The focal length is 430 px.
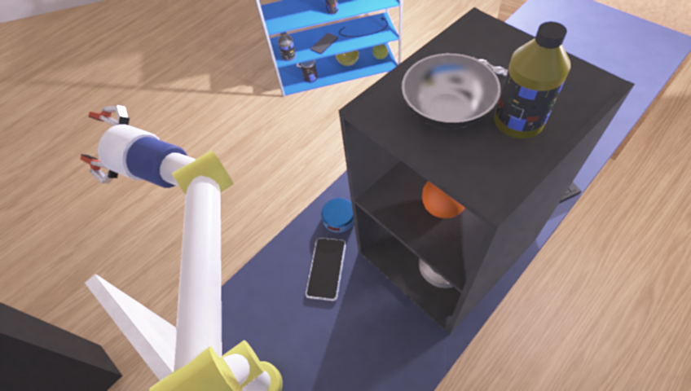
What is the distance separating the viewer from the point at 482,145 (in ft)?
1.899

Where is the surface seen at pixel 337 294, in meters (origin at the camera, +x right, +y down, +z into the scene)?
(-0.018, 0.227, 0.994)

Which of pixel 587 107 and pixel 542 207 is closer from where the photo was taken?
pixel 587 107

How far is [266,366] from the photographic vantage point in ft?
2.925

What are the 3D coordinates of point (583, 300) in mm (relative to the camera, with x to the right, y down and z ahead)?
(847, 376, 1546)

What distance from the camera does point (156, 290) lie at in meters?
1.707

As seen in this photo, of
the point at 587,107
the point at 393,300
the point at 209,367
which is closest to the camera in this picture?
the point at 209,367

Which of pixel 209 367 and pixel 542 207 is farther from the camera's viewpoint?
pixel 542 207

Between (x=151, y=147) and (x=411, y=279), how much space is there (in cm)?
61.0

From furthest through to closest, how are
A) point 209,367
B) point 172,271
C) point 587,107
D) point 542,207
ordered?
point 172,271, point 542,207, point 587,107, point 209,367

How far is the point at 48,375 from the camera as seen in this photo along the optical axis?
1259mm

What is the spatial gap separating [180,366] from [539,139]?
1.686ft

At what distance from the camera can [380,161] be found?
810 mm

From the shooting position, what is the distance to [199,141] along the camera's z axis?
6.908ft

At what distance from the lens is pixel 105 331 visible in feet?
5.367

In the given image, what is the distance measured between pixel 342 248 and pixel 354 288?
103 millimetres

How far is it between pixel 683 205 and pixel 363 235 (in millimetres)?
1487

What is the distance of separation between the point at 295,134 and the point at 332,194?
99.6 cm

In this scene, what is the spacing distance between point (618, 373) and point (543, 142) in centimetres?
123.5

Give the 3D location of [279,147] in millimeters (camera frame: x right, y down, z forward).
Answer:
(-313, -224, 2041)

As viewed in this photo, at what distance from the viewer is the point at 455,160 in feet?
1.867

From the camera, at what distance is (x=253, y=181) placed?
1.951 meters
